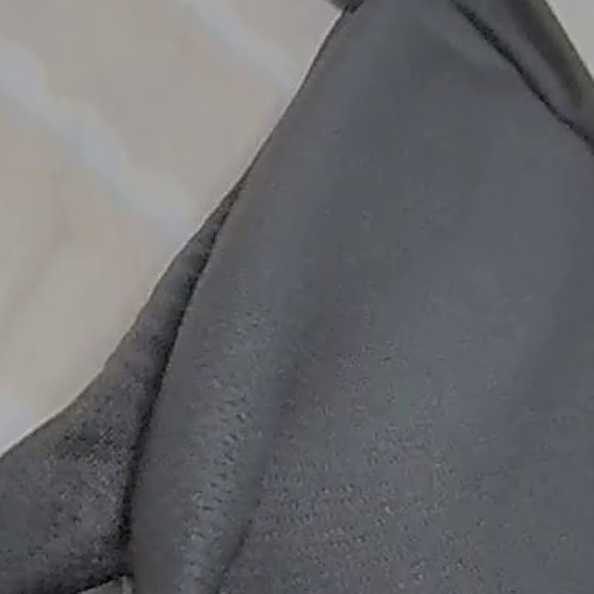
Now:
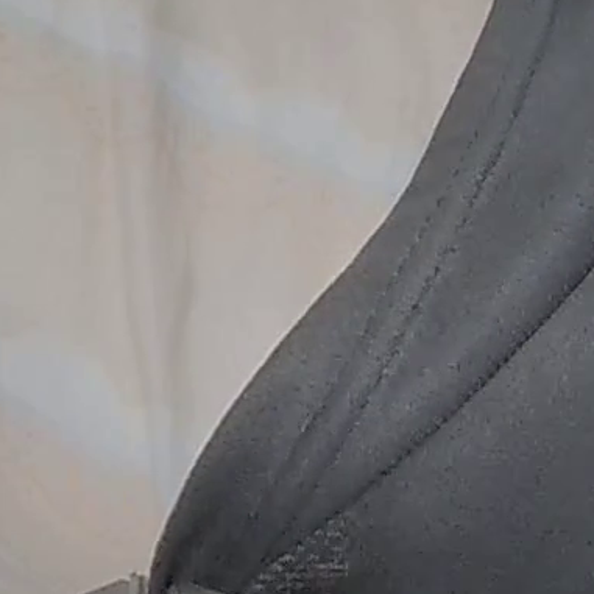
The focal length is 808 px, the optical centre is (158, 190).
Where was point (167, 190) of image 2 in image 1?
out of view
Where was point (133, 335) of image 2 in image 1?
out of view
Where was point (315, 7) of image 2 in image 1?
out of view
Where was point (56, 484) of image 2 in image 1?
out of view
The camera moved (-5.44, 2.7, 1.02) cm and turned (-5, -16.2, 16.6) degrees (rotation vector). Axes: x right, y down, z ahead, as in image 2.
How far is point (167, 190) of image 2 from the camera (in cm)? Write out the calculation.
Match in image 1: out of view, so can't triangulate
Depth by eye ≈ 16.5 cm
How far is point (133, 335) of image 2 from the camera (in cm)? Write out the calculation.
Match in image 1: out of view, so can't triangulate
Depth by eye ≈ 15.2 cm
